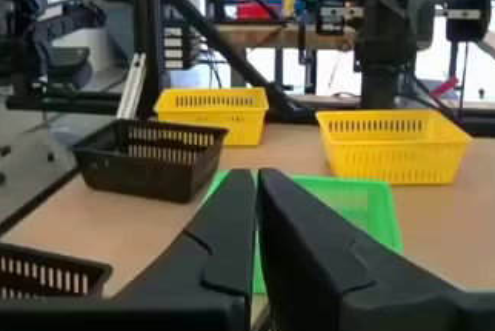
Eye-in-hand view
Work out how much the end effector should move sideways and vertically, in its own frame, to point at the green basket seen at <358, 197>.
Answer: It's 11.4 cm right and 17.1 cm down.
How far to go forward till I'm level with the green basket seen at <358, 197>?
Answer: Something like 29.4 cm.
